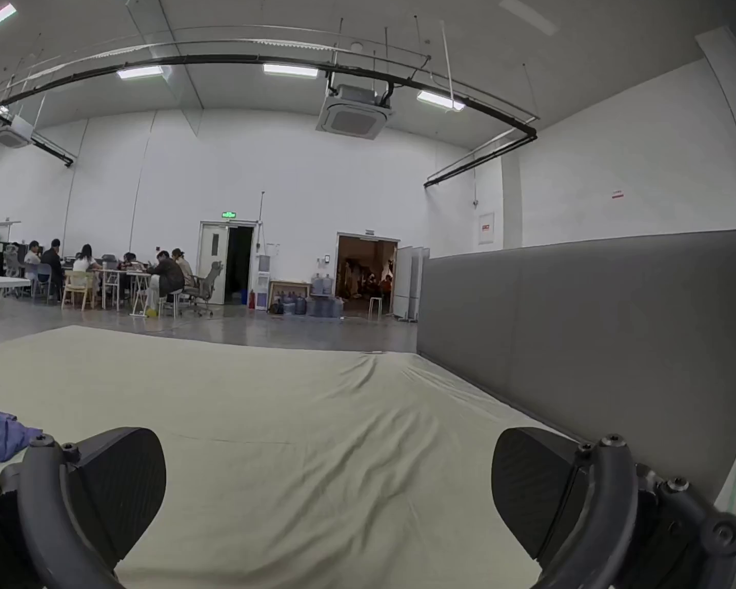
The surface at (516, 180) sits 7.42 m from the camera.
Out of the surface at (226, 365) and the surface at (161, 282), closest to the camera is the surface at (226, 365).
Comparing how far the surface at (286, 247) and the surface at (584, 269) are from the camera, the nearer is the surface at (584, 269).
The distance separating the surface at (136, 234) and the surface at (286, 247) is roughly 4.01 m.
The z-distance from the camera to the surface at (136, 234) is 5.66 m.
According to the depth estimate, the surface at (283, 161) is 6.74 m from the camera.
